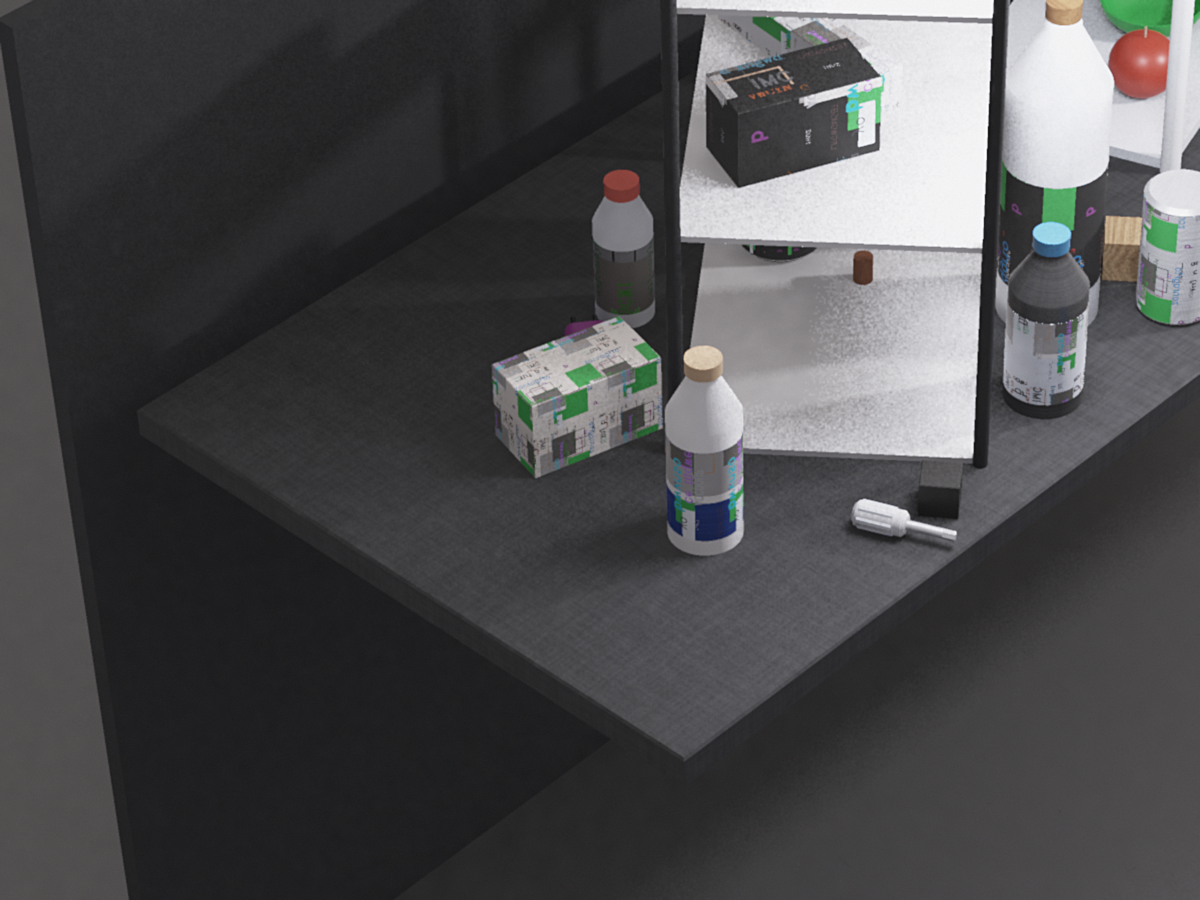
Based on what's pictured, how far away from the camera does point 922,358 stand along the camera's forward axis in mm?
3236

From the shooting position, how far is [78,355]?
3.27 metres

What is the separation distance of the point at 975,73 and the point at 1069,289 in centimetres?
21.2

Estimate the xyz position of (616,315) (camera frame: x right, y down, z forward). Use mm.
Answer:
(14, -115, 3281)

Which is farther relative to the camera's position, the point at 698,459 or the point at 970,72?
the point at 970,72

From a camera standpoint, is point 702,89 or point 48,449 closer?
point 702,89

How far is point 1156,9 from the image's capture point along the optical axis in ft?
11.91

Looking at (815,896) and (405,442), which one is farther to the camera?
(815,896)

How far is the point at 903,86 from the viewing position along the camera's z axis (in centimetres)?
317.5

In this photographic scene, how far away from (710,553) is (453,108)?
0.63 meters

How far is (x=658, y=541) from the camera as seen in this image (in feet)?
10.07

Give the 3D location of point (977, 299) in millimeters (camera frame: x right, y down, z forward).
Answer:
(326, -130, 3298)

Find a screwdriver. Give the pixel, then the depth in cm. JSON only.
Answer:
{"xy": [892, 521], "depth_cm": 305.3}

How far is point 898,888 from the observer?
13.069ft

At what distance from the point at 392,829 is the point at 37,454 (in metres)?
0.88

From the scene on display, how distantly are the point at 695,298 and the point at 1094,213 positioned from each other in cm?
35.8

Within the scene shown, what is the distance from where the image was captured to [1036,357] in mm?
3139

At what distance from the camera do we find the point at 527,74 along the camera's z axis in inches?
139.93
